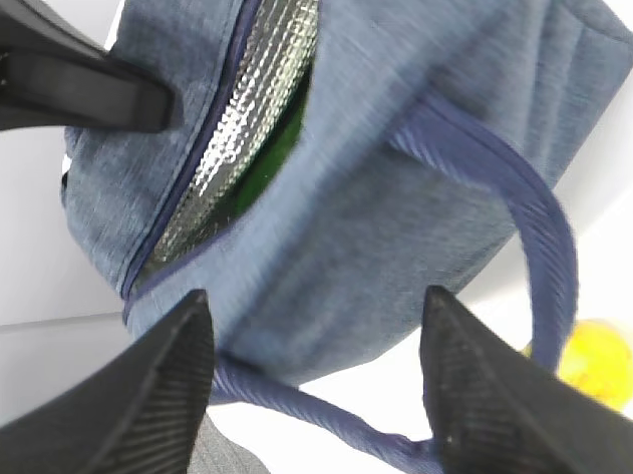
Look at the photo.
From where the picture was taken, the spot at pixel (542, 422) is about 68 millimeters away.
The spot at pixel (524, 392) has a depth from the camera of 77 millimeters.
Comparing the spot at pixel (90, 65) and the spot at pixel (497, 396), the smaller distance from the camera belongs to the spot at pixel (497, 396).
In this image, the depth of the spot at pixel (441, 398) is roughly 102 millimeters.
